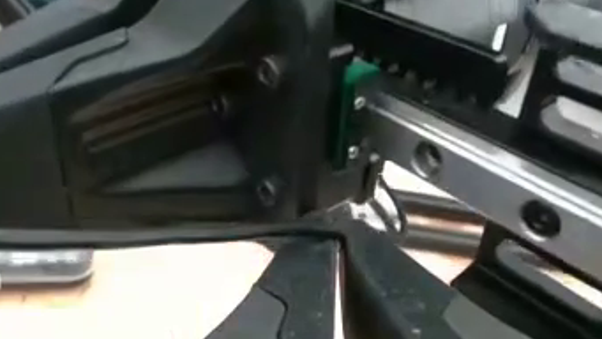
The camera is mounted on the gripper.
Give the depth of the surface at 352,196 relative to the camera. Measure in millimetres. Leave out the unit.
106
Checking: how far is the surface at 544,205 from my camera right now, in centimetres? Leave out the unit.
8.1
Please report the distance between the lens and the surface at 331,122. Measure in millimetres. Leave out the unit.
93
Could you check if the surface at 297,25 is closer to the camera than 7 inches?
yes
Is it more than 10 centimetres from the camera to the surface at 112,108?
no
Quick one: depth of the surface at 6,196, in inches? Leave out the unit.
3.1
